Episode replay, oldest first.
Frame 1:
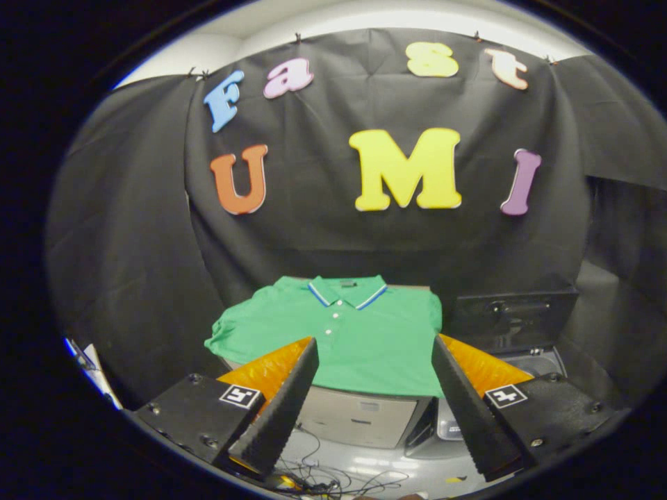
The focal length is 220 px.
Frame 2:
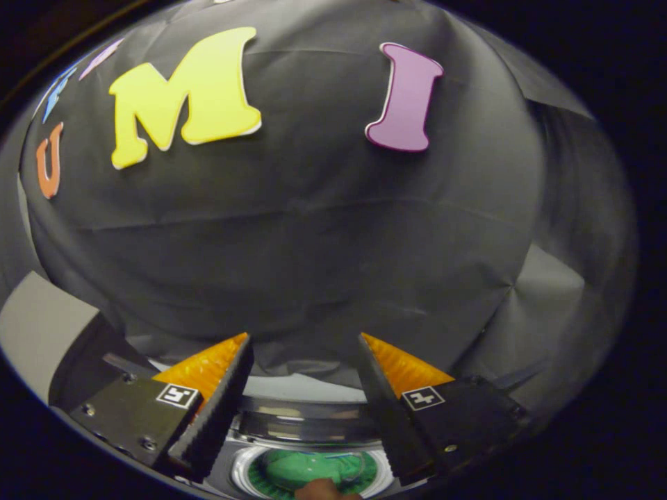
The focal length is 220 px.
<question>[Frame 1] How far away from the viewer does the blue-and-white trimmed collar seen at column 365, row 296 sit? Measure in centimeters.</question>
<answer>About 44.9 centimeters.</answer>
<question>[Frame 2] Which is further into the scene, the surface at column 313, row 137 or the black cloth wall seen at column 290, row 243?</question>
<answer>The black cloth wall seen at column 290, row 243.</answer>
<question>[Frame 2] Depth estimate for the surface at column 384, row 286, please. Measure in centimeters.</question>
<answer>About 56.9 centimeters.</answer>
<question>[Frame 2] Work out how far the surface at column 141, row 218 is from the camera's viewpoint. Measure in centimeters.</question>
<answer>About 38.6 centimeters.</answer>
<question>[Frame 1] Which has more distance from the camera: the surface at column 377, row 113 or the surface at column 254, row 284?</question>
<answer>The surface at column 254, row 284.</answer>
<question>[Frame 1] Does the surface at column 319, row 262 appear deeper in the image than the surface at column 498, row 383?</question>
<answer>Yes.</answer>
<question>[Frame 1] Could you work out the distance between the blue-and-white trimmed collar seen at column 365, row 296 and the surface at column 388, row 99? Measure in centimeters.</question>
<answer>About 81.1 centimeters.</answer>
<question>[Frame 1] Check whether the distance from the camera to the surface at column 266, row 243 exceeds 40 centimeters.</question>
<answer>Yes.</answer>
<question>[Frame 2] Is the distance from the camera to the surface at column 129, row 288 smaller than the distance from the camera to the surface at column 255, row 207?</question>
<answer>No.</answer>
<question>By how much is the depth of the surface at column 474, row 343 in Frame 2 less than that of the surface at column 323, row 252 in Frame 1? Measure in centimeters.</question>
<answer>49.1 centimeters.</answer>
